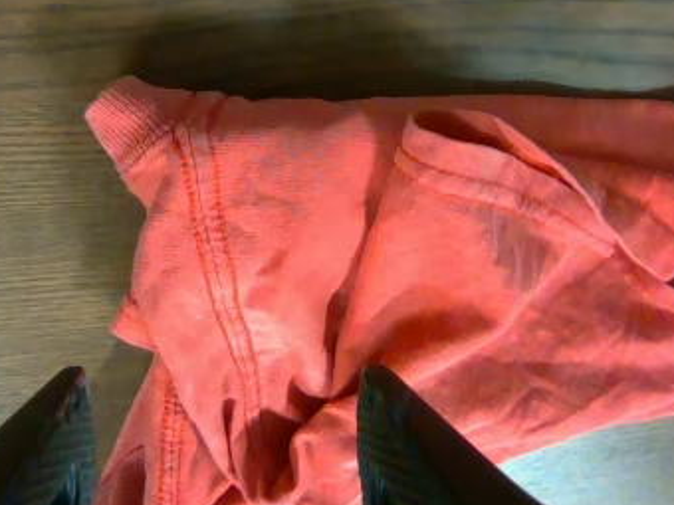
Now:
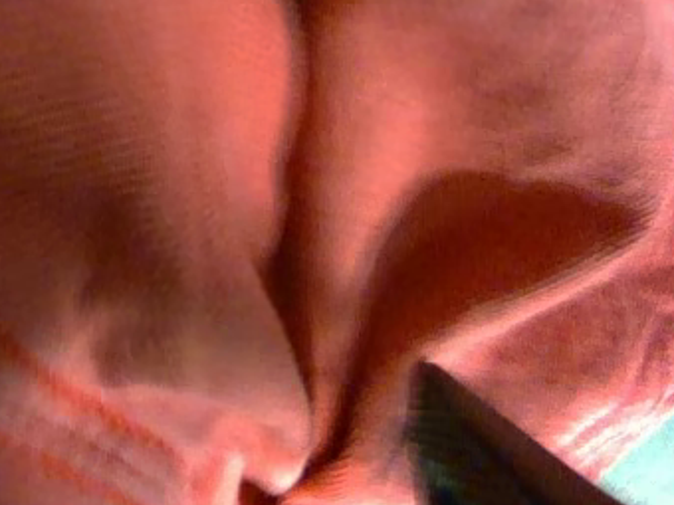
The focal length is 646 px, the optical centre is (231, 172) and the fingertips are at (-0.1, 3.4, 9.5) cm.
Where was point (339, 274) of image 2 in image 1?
[365, 314]
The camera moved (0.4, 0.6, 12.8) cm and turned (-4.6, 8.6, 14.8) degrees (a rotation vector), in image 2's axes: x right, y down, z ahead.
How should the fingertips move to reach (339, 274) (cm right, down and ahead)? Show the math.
Same point in image 1: (365, 314)
Lens distortion: small
Without the rotation = (365, 314) rotated by (4.6, -8.6, -14.8) degrees = (290, 233)
Disparity in x = 290 − 339 = -49 px
Pixels from centre = 290 − 231 = 59 px
Depth = (focal length × move right − pixels from centre × move ahead) ÷ disparity = (646 × 0.4 − 59 × 12.8) ÷ (-49) = (258.4 − 755.2) ÷ (-49) = -496.8 ÷ (-49) = 10.1 cm
Right of the camera = (x − centre x) × depth ÷ focal length = (339 − 231) × 10.1 ÷ 646 = 1.7 cm
Down from the camera = (y − centre y) × depth ÷ focal length = (274 − 172) × 10.1 ÷ 646 = 1.6 cm
From the fingertips = (right, down, depth) − fingertips = (1.7, 1.6, 10.1) − (-0.1, 3.4, 9.5) = (1.8, -1.8, 0.6) cm
If I closed now, would that point be between the fingertips? maybe
